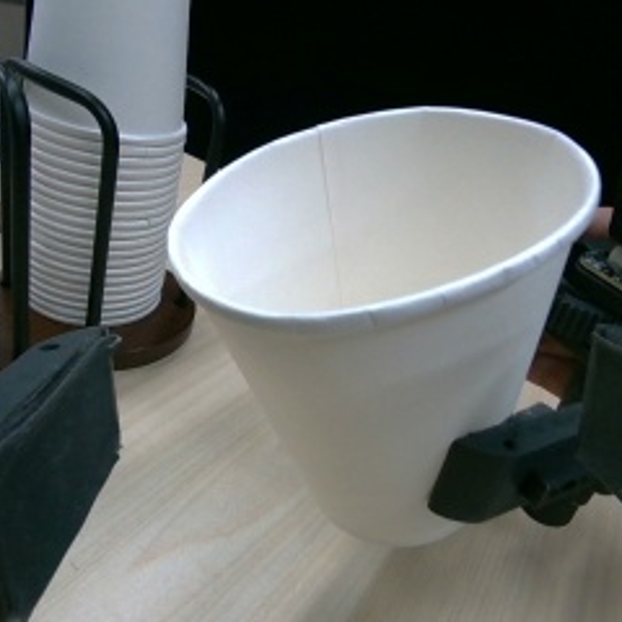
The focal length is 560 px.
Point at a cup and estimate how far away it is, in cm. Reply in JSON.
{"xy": [369, 244], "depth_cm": 14.3}
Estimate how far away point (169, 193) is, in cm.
27.1
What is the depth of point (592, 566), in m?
0.255
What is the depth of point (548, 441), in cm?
12.1
